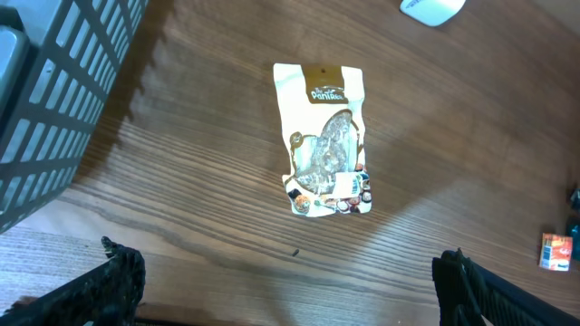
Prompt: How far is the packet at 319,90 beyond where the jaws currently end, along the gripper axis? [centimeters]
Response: 36.1

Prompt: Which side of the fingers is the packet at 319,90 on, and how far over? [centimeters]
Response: right by 4.1

